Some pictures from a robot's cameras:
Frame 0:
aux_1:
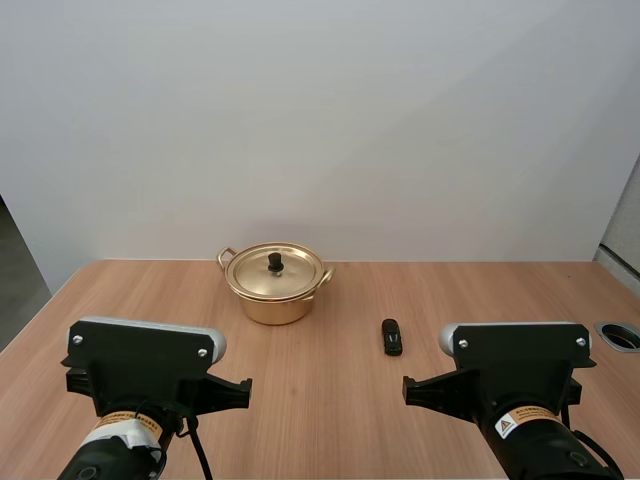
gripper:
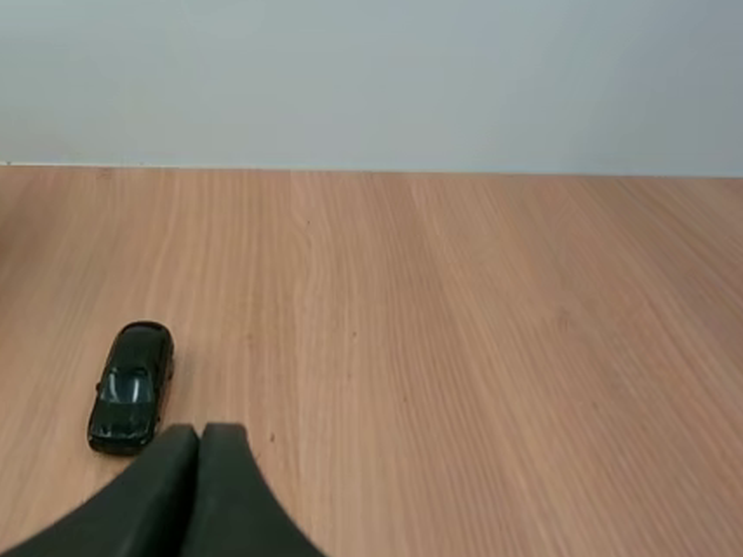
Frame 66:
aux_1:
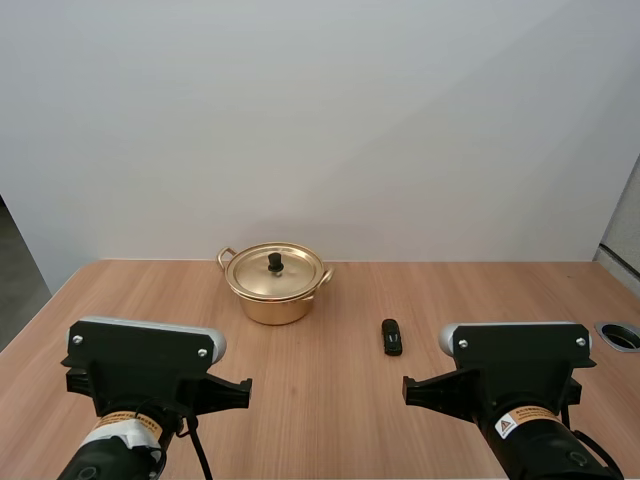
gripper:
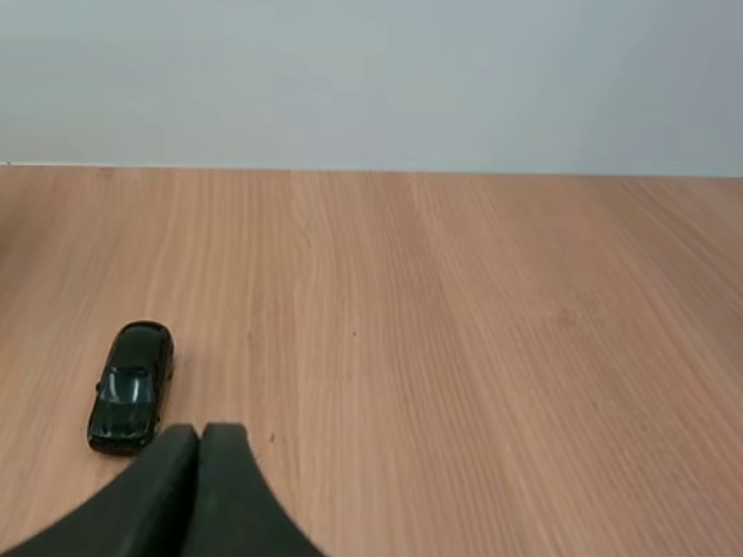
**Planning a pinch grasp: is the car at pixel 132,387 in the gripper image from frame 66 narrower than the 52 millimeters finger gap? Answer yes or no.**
yes

